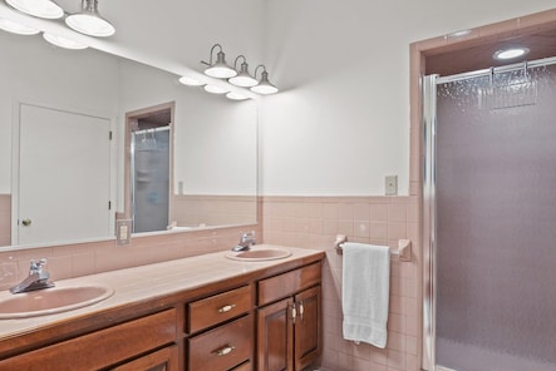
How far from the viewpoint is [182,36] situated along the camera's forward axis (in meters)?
2.23

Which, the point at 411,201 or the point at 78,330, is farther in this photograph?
the point at 411,201

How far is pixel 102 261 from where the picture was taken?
5.75 ft

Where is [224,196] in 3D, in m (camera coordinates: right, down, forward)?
(-0.39, 0.08, 2.56)

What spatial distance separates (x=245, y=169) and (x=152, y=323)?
1536mm

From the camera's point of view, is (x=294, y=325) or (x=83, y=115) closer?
(x=83, y=115)

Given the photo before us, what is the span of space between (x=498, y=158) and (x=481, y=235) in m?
0.44

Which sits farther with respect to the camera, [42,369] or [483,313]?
[483,313]

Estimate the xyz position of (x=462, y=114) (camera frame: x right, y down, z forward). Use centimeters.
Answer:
(106, -41, 217)

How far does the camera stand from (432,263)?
2221mm

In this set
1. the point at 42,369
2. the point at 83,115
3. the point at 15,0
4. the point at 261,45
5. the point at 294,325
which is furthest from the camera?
the point at 261,45

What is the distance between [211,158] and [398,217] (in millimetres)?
1288

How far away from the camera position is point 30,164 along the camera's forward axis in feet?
5.20

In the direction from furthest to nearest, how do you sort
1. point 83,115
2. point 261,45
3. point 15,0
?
point 261,45 > point 83,115 > point 15,0

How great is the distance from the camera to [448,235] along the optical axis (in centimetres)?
220

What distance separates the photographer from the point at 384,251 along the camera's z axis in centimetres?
220

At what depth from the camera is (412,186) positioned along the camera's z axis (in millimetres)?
2177

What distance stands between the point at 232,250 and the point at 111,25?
1502 mm

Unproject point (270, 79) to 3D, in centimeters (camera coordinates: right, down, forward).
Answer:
(-7, -82, 282)

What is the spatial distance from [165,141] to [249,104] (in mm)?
850

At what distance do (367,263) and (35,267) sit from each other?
69.4 inches

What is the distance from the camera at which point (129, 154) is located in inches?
76.3

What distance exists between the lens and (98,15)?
5.45 feet
